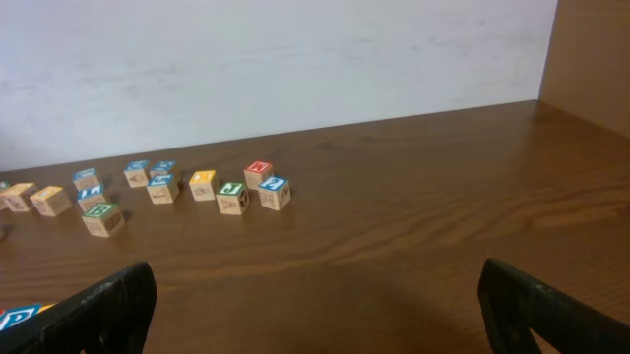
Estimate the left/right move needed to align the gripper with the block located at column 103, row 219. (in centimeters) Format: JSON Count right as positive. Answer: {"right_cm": -25.5}
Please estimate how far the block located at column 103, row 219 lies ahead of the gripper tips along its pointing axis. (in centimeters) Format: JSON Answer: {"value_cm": 25.5}
